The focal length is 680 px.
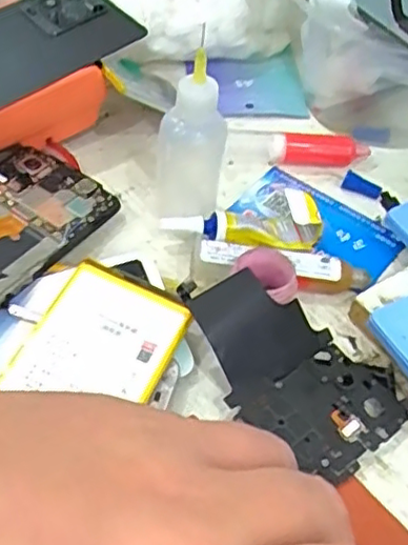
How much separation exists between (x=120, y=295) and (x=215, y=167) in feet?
0.297

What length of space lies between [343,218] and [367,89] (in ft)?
0.268

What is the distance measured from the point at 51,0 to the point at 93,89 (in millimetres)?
69

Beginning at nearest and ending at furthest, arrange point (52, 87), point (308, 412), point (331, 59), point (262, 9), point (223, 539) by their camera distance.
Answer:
1. point (223, 539)
2. point (308, 412)
3. point (52, 87)
4. point (331, 59)
5. point (262, 9)

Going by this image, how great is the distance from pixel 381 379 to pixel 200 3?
0.258 metres

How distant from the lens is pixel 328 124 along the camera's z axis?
1.449ft

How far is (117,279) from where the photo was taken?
32.0 cm

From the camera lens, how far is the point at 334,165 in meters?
0.412

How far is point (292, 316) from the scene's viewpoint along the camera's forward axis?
0.312 meters

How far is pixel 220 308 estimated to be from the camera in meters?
0.307

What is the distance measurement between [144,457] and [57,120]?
0.876ft

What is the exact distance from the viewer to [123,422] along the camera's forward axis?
174 mm

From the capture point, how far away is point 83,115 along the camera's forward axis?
39.3cm

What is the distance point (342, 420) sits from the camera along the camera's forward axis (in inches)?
11.81

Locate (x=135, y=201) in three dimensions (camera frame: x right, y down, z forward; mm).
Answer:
(-40, -41, 386)

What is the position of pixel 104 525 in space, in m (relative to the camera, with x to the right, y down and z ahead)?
(-0.021, 0.052, 0.142)

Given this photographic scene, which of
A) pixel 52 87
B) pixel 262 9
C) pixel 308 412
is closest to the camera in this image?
pixel 308 412

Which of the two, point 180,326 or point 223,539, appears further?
point 180,326

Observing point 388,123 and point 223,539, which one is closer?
point 223,539

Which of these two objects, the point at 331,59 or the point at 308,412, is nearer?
the point at 308,412

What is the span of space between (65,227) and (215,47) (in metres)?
0.184

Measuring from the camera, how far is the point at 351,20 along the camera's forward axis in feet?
1.186

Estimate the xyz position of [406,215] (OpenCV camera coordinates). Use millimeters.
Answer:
(106, -30, 362)
